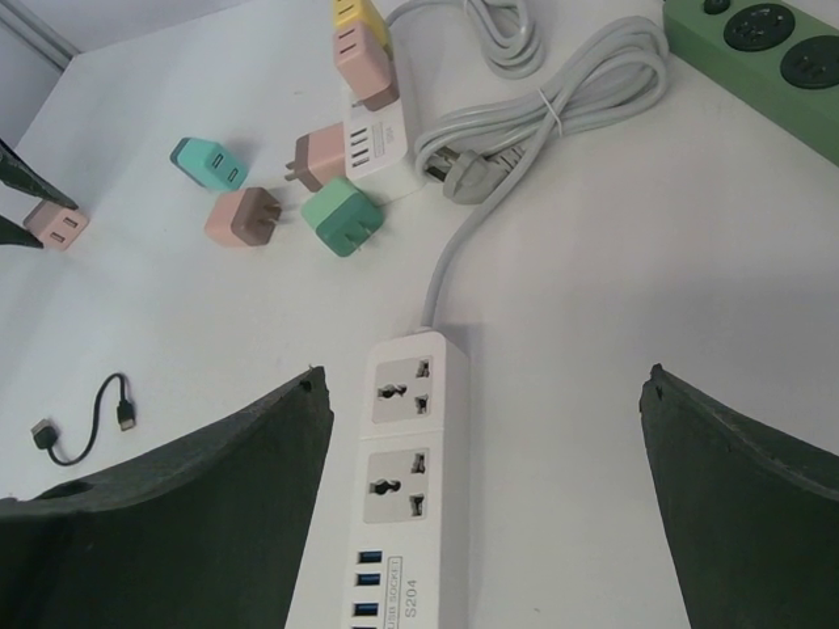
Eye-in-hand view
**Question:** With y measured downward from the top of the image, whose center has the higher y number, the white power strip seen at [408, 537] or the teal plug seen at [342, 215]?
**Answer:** The white power strip

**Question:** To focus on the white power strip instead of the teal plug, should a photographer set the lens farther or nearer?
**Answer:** Nearer

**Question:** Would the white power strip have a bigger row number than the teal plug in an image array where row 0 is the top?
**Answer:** Yes

